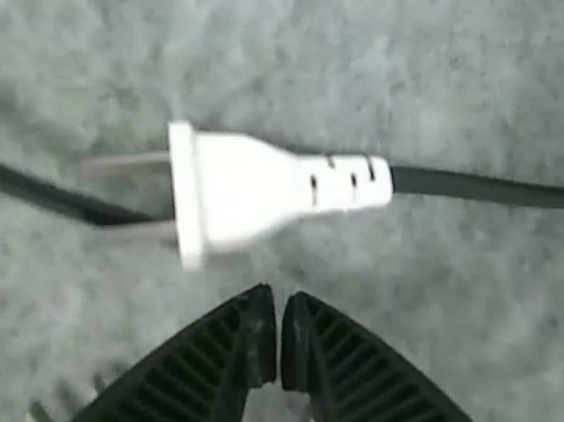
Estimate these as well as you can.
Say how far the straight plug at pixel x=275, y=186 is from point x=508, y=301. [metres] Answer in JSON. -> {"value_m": 0.076}
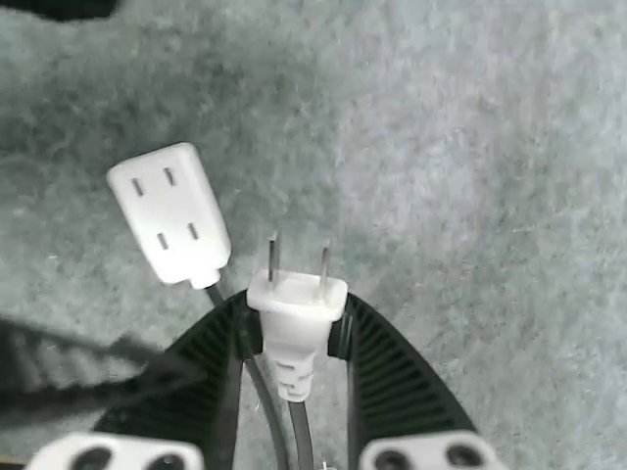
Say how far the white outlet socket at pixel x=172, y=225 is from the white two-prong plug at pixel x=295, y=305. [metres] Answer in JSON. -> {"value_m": 0.076}
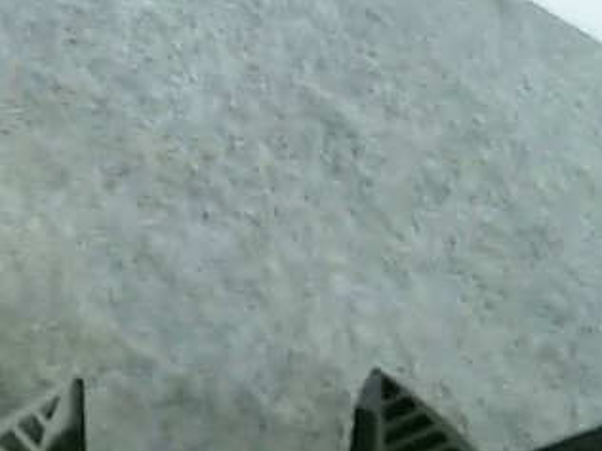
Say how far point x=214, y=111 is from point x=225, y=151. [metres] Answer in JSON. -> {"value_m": 0.013}
